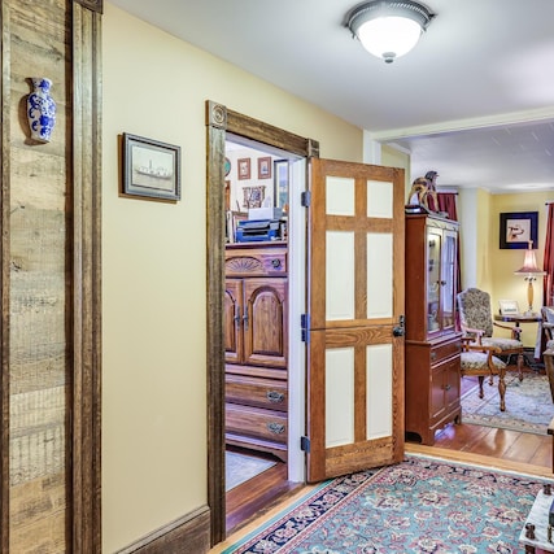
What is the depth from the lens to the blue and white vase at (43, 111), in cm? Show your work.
Edges: (41, 77), (41, 143)
True size across the view ≈ 22.7 cm
Size in the image = 143 - 77 = 66 px
Focal length ≈ 520 px
Depth = focal length × true size / size in the image = 520 × 22.7 / 66 = 178.8 cm
